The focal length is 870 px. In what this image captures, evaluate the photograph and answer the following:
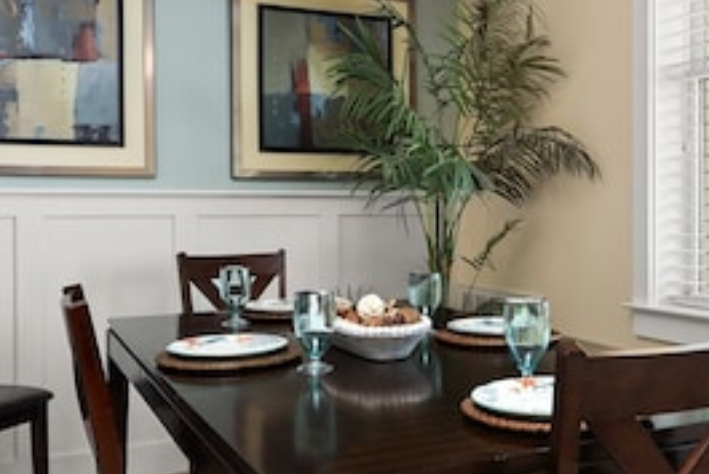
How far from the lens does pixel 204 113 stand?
3.80 m

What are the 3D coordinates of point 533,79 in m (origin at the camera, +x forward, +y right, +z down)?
(3.56, 0.75, -0.66)

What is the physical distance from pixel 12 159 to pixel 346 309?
1.97 metres

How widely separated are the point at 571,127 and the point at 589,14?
0.45 metres

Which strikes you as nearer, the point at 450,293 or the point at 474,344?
the point at 474,344

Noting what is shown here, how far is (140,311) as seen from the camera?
3714 millimetres

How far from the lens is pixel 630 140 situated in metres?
3.11

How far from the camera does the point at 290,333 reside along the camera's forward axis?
2.44 metres

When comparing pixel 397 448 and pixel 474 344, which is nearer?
pixel 397 448

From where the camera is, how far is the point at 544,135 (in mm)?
3463

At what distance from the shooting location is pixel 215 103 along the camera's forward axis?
12.5 feet

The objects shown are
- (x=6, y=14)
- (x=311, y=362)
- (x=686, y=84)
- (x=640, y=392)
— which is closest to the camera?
(x=640, y=392)

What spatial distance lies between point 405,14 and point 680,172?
66.3 inches

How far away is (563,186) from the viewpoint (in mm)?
3506

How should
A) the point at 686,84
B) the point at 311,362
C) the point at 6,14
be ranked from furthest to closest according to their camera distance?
the point at 6,14 > the point at 686,84 > the point at 311,362

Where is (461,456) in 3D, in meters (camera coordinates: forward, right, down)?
(1.25, 0.16, 0.31)

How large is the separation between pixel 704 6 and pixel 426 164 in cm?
116

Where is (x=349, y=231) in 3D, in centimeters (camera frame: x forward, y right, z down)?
(404, -1, -3)

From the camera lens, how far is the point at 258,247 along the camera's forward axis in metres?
3.89

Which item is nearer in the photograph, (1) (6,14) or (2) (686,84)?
(2) (686,84)

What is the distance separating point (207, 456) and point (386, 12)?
105 inches

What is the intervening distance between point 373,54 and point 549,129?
829 millimetres

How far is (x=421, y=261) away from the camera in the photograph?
13.6 feet
